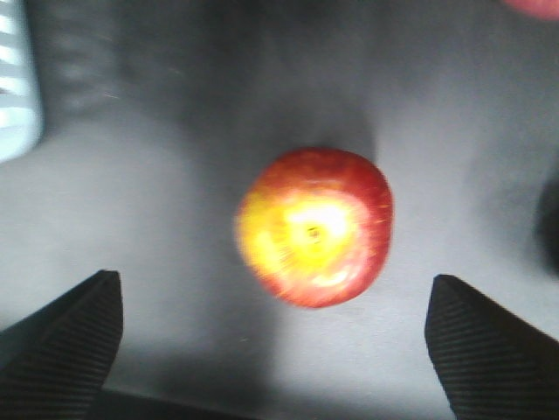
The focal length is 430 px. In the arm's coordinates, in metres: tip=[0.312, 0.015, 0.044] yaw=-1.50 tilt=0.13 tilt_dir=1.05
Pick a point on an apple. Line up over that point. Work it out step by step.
Apple: pixel (314, 227)
Spot straight below the gripper: (292, 224)
Gap right in the picture ≈ 0.009 m
Gap up in the picture ≈ -0.001 m
Picture right, in the arm's axes = (cos(yaw), sin(yaw)) = (cos(-1.50), sin(-1.50)) = (0.071, -0.997)
Picture up, in the arm's axes = (-sin(yaw), cos(yaw)) = (0.997, 0.071)
Move = gap right · picture right + gap up · picture up = 0.009 · (0.071, -0.997) + (-0.001) · (0.997, 0.071) = (0.000, -0.009) m
Goal = tip + move = (0.312, 0.015) + (0.000, -0.009) = (0.312, 0.006) m
Length of the move = √(0.000² + (-0.009)²) = 0.009 m
Lined up already (within 0.02 m)? 0.009 < 0.02, so yes
